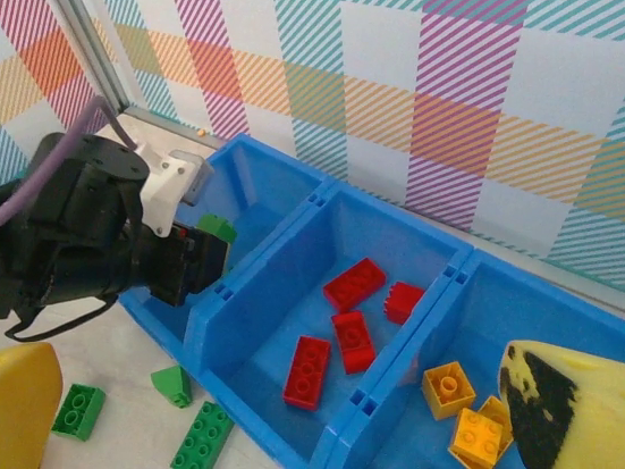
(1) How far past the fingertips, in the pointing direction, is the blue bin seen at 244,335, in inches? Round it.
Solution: Approx. 11 in.
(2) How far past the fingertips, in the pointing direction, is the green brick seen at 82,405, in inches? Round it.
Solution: Approx. 10 in.
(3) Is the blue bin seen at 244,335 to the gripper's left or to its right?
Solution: Left.
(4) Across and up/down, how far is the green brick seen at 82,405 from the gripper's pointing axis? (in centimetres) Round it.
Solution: Left: 20 cm / down: 32 cm.
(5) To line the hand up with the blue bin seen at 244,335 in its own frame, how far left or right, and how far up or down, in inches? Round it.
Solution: Left: 1 in / down: 10 in.
